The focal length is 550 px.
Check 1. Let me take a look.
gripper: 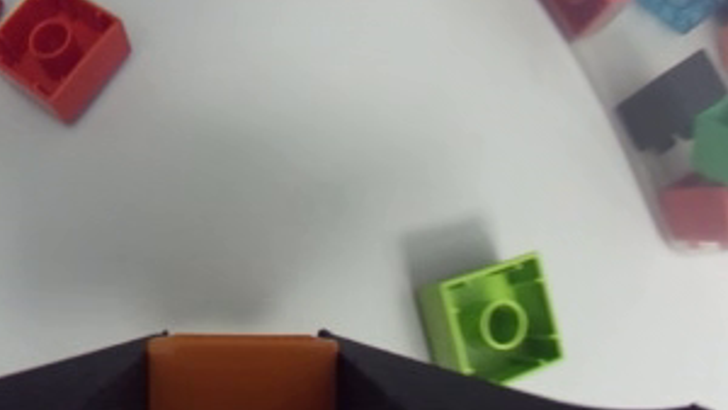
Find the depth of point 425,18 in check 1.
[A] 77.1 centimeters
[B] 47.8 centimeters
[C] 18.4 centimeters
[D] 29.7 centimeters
C
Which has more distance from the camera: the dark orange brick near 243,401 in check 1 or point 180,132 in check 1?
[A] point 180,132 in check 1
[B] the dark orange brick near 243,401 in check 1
A
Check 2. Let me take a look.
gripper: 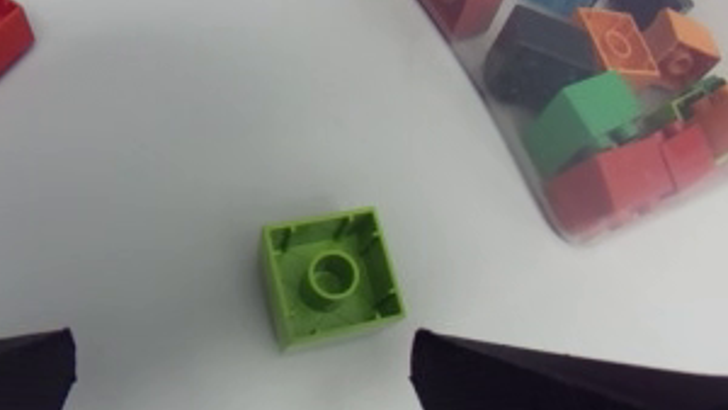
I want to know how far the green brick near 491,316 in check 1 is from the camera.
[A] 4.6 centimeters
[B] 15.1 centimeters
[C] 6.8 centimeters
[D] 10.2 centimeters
B
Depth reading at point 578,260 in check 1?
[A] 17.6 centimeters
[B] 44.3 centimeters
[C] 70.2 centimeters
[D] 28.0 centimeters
A
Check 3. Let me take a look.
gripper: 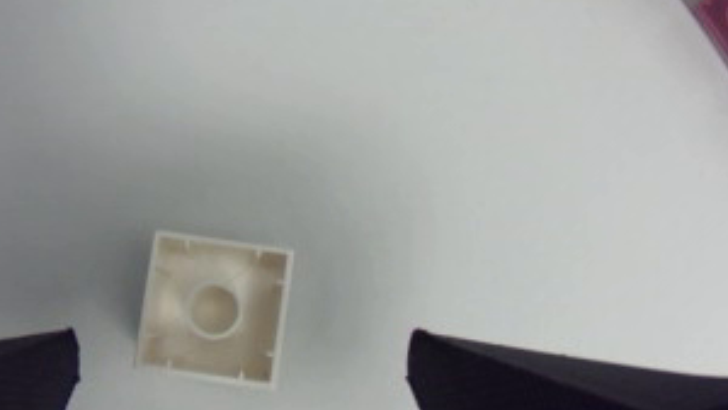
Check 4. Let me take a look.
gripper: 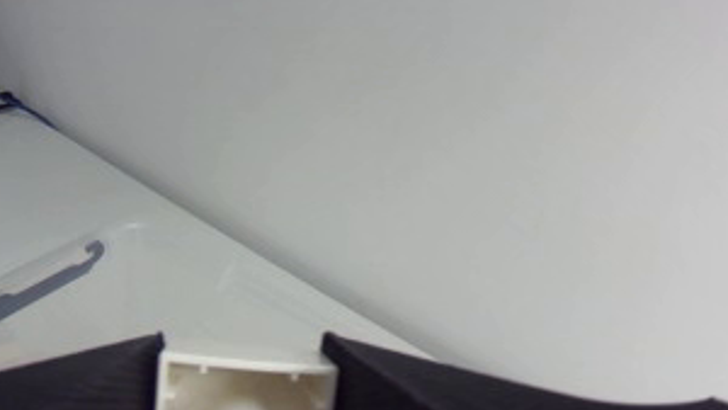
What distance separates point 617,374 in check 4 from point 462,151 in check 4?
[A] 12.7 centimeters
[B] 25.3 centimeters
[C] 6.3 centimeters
B
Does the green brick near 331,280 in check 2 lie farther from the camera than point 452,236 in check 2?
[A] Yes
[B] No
B
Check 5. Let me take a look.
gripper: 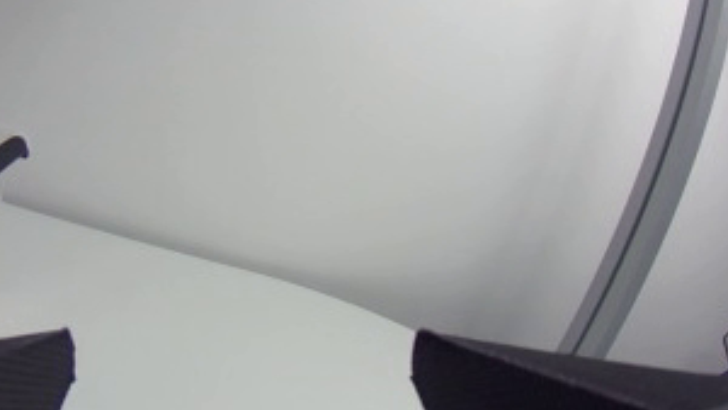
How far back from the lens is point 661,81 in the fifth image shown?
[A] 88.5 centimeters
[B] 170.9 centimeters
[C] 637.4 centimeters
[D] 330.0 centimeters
A
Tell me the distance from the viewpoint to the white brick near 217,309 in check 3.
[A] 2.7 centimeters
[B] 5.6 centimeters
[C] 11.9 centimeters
C
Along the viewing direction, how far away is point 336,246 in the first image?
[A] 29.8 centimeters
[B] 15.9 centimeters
B
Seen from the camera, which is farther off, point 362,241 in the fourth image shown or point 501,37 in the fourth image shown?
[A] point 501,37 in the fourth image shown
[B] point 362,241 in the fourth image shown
B
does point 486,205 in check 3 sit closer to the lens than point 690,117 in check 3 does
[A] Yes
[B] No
A
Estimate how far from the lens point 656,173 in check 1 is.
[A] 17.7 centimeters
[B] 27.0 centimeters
A
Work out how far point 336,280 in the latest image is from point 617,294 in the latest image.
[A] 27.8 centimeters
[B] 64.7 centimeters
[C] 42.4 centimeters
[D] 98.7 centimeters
C
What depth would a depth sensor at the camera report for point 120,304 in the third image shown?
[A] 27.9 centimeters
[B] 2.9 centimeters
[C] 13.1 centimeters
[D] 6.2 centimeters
C
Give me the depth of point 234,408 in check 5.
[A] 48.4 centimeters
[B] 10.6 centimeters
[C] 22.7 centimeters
A
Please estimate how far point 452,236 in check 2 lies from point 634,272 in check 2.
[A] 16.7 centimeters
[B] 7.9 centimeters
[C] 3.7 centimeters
B
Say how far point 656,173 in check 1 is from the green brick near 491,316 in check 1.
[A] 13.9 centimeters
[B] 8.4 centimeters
B
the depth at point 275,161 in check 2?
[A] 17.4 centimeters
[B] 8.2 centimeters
A
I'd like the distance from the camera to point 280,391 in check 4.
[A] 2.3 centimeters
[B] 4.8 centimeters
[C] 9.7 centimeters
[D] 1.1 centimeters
C
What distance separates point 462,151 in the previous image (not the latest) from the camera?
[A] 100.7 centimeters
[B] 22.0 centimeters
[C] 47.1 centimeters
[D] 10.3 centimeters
C
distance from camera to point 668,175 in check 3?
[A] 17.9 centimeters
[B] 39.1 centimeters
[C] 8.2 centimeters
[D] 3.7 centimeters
A
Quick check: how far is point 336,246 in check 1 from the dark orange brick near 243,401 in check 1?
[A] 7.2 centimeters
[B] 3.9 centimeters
A
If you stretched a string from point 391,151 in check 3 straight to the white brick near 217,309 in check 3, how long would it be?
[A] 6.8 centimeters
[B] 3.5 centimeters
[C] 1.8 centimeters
A
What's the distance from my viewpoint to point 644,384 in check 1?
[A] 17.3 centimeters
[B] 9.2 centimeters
A
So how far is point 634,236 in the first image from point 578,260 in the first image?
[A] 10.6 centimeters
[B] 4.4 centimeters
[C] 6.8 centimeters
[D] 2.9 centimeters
D
